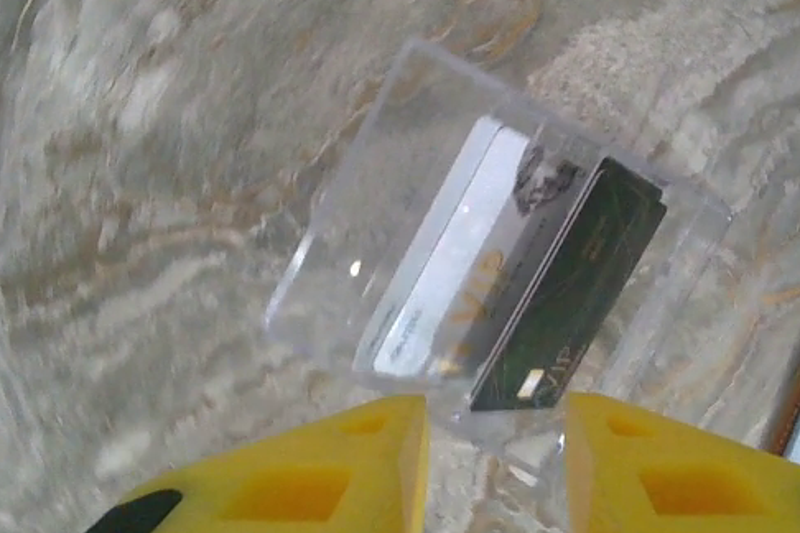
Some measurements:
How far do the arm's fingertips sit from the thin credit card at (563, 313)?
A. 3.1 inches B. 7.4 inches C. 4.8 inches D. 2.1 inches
C
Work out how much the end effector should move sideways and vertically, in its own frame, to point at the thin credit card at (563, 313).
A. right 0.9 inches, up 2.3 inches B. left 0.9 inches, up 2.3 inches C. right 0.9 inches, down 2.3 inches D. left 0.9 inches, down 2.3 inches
C
